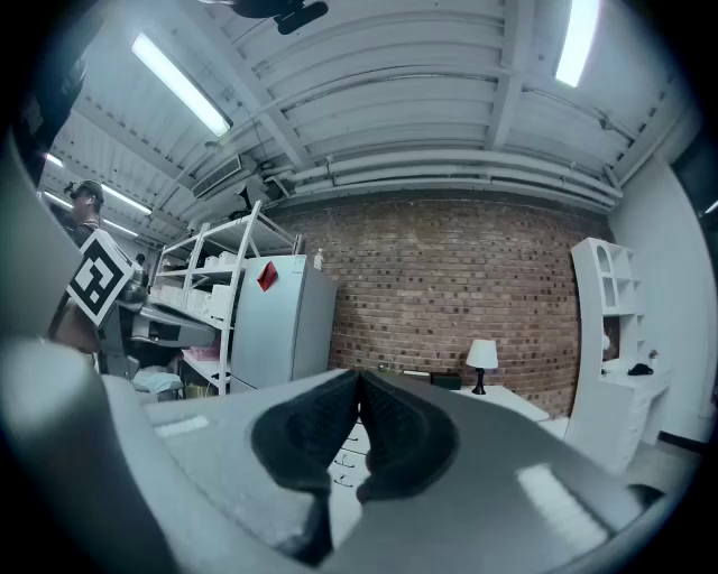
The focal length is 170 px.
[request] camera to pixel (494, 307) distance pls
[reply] Approx. 117 cm
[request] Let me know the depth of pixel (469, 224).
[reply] Approx. 138 cm
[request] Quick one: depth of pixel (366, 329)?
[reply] Approx. 141 cm
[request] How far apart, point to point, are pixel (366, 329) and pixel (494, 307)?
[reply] Approx. 109 cm
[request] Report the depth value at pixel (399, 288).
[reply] Approx. 142 cm
